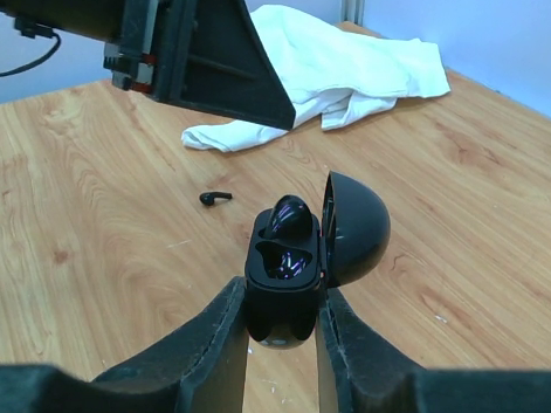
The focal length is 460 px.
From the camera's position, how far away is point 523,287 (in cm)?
36.7

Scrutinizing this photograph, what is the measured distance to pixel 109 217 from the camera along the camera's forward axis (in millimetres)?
455

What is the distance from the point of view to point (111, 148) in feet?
1.807

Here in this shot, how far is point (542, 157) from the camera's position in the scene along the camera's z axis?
512mm

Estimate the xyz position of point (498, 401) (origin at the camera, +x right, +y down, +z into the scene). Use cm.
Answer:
(1.6, 1.4, 3.1)

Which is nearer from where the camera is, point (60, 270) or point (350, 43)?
point (60, 270)

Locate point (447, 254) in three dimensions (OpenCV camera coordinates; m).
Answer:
(0.155, 0.043, 0.399)

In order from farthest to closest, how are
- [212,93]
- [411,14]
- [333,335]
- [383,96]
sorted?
1. [411,14]
2. [383,96]
3. [212,93]
4. [333,335]

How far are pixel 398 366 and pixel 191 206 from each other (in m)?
0.402

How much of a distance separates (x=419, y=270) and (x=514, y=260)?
89 millimetres

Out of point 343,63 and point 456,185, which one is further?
point 343,63

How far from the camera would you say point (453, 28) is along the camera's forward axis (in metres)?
0.707

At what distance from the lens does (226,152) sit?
534mm

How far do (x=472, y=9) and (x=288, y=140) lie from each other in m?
0.364

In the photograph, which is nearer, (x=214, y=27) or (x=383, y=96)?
(x=214, y=27)

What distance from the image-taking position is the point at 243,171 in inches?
19.91

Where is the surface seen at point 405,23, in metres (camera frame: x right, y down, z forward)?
(0.226, -0.317, 0.791)

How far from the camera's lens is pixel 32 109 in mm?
630

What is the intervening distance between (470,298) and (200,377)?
0.339m

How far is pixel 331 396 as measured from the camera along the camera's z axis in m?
0.081

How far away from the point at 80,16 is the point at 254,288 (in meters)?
0.180

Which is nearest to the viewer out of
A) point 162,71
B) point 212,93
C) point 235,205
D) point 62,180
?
point 162,71

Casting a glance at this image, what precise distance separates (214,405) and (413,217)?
388 mm
